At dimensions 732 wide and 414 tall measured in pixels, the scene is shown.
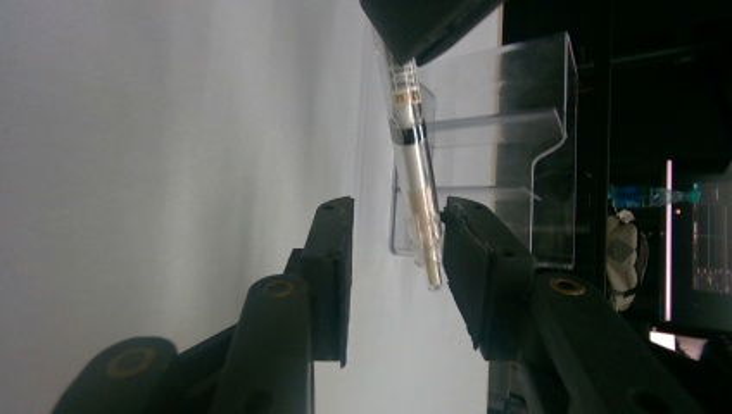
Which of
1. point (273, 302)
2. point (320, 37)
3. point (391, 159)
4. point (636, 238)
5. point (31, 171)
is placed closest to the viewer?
point (273, 302)

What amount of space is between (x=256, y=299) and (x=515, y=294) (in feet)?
0.156

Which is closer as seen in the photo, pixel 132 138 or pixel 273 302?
pixel 273 302

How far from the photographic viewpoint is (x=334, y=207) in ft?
0.313

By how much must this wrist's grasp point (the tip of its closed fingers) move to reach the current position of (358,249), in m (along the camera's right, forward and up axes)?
(-0.013, 0.101, -0.018)

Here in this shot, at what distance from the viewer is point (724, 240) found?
1.303 meters

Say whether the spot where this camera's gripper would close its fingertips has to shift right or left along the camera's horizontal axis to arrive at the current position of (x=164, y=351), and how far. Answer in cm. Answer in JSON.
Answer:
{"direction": "left", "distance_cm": 3.8}

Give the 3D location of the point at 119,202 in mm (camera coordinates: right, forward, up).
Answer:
(-73, 111, 1)

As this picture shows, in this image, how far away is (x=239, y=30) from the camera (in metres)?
0.147

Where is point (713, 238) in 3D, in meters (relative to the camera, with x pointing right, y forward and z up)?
(1.229, 1.315, -0.115)

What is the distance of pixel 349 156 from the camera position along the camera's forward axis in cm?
20.8

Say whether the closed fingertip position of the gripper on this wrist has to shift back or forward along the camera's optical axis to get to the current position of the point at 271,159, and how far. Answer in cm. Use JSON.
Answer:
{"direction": "forward", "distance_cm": 4.8}

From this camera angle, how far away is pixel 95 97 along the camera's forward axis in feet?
0.347

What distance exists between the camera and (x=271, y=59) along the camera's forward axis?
160mm

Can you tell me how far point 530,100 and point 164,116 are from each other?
175 millimetres

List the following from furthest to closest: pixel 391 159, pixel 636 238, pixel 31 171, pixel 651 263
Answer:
pixel 651 263 > pixel 636 238 > pixel 391 159 > pixel 31 171

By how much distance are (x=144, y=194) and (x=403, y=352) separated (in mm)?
199

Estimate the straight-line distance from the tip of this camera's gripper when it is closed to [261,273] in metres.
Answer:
0.071

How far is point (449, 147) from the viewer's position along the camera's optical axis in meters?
0.226

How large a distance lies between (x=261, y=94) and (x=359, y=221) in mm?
90

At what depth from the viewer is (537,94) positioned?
0.199 m

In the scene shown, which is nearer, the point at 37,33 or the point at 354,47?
the point at 37,33

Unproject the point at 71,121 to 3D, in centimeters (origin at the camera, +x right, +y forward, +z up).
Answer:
(-8.0, 10.1, 2.3)

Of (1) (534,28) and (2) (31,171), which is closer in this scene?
(2) (31,171)

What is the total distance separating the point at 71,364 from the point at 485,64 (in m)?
0.228

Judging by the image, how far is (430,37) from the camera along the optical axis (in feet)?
0.320

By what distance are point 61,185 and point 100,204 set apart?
0.011 metres
